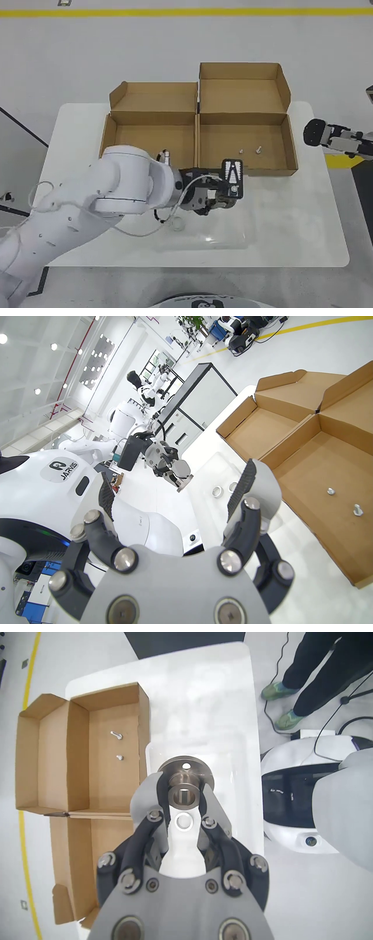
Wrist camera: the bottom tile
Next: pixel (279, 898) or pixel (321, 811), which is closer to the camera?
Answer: pixel (321, 811)
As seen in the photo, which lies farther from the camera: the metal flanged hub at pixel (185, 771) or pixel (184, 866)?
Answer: pixel (184, 866)
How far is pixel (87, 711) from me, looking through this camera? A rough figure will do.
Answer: around 42 centimetres
